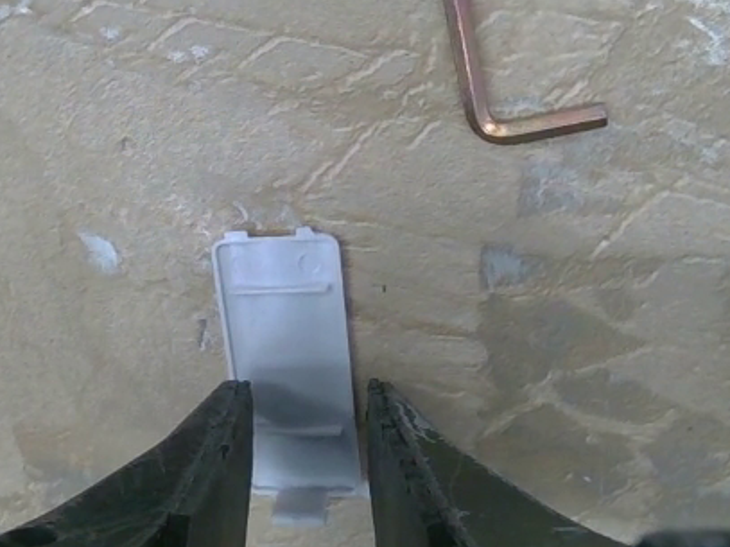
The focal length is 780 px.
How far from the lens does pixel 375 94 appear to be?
133 mm

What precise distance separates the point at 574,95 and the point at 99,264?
0.09 m

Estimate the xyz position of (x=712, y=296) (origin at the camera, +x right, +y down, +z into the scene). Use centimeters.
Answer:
(6.0, 0.4, 13.9)

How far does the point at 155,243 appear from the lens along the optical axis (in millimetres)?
147

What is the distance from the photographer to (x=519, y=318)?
5.67 inches

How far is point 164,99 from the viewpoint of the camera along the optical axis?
137 mm

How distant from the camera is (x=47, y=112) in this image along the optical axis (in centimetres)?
14.0

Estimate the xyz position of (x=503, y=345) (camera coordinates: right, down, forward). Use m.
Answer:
(0.025, 0.013, 0.146)

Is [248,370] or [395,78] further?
[248,370]

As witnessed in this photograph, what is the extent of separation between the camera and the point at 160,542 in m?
0.07

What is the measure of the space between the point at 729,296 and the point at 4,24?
137 millimetres

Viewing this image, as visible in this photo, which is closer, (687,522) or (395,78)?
(395,78)

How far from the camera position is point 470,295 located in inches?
5.66

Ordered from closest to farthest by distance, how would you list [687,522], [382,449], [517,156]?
[382,449] → [517,156] → [687,522]

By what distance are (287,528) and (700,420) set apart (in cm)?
8.5

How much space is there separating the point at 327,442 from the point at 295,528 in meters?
0.02

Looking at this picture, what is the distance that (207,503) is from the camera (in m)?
0.08

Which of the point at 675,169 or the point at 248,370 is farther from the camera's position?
the point at 248,370

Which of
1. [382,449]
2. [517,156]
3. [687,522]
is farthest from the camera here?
[687,522]

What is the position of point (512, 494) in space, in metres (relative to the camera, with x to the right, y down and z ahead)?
(0.017, 0.025, 0.091)

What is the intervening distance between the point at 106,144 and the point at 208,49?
0.088 ft

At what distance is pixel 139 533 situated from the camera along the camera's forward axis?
0.07 m

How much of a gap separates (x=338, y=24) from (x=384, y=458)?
7.1 cm
